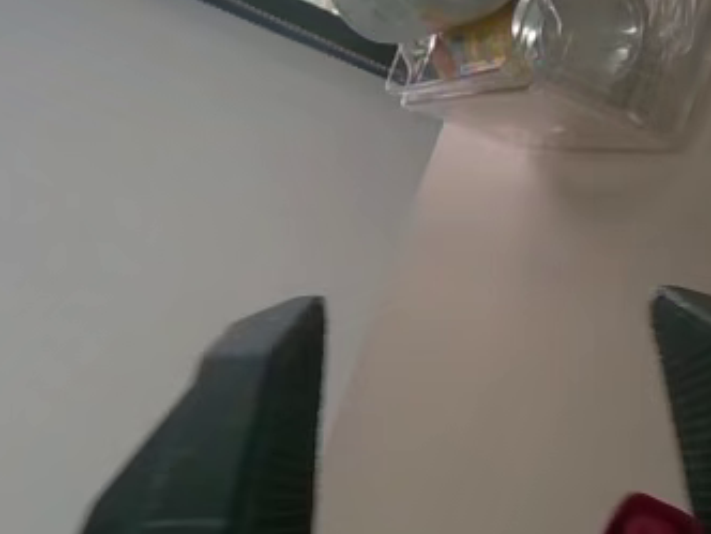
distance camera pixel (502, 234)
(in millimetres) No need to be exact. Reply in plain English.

The image puts pixel (502, 234) at a depth of 409 mm.

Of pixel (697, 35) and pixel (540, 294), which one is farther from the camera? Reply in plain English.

Out of pixel (540, 294) and pixel (697, 35), the one further from the camera is pixel (540, 294).

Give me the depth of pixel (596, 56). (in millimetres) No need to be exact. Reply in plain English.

The camera's distance to pixel (596, 56) comes out to 293 mm.

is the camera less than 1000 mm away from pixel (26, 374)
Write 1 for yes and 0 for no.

1

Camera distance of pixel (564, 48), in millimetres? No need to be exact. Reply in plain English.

Pixel (564, 48) is at a depth of 286 mm.

